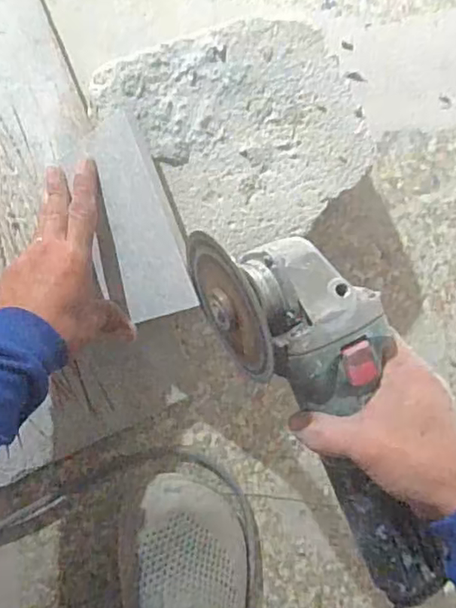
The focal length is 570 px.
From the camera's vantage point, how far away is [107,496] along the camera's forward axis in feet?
1.726

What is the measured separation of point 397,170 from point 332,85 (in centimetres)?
15.1

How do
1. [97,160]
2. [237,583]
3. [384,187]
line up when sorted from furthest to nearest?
[384,187], [237,583], [97,160]

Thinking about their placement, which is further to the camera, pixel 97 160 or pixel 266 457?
pixel 266 457

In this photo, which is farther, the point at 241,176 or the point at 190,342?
the point at 190,342

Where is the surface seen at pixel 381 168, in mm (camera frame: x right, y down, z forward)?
(143, -131, 580)

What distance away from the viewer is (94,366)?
0.496m

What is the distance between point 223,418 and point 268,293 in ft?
0.727

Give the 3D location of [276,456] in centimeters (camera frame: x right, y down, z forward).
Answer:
(4.3, 14.6, 56.5)

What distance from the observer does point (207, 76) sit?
43.6 cm

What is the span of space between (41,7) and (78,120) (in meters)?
0.100

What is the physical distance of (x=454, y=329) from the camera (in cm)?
60.6

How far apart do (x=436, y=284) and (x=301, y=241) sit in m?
0.279

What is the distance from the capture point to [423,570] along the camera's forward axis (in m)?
0.402

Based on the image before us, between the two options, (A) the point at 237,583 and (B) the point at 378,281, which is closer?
(A) the point at 237,583

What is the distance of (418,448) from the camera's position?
35.3cm

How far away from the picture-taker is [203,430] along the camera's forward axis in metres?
0.543

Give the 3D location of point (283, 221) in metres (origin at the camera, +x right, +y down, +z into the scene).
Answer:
(0.040, -0.064, 0.457)

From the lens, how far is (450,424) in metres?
0.365

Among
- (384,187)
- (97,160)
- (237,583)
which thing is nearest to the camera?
(97,160)

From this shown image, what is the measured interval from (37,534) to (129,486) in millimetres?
95

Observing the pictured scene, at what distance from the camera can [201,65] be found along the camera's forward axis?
0.434 metres

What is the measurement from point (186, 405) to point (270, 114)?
265 millimetres
